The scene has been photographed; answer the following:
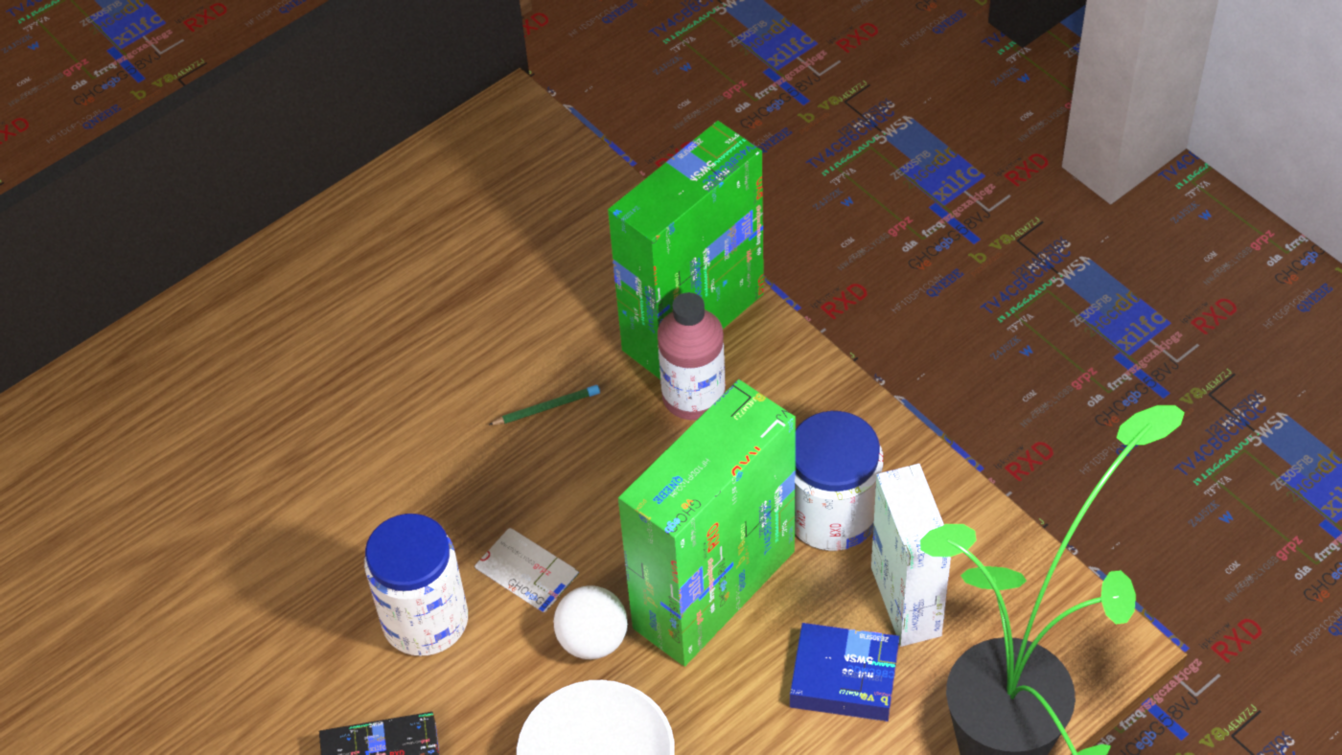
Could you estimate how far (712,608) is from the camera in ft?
6.691

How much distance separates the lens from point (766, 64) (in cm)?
362.5

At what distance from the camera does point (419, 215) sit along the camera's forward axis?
2393 millimetres

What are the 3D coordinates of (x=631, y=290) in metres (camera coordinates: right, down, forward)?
(-0.038, -0.083, 2.172)

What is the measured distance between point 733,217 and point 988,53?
156.4 centimetres

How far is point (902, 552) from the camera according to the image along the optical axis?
1957 mm

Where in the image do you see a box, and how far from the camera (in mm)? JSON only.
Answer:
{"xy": [709, 521], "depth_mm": 1923}

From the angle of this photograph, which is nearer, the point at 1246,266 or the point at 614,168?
the point at 614,168

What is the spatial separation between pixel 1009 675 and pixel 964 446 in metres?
1.296

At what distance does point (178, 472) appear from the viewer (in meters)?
2.212

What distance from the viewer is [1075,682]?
2.038m

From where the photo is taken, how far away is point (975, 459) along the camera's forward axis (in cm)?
316.6

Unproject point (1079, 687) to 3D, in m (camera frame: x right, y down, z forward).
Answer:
(0.368, 0.279, 2.035)

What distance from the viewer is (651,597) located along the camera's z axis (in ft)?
6.579

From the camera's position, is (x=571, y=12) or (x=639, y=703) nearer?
(x=639, y=703)

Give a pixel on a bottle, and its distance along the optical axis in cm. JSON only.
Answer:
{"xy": [690, 357], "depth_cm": 214.1}

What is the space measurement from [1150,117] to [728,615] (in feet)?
4.994

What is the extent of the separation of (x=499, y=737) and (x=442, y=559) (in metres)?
0.175

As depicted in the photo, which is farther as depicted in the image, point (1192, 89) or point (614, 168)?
point (1192, 89)
